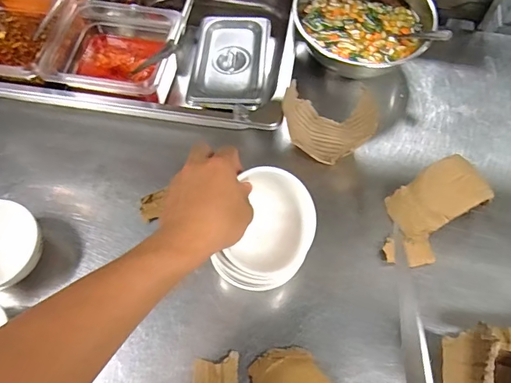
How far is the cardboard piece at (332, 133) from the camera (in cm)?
59.9
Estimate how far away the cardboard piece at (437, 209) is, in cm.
52.9
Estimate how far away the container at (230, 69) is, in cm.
63.8
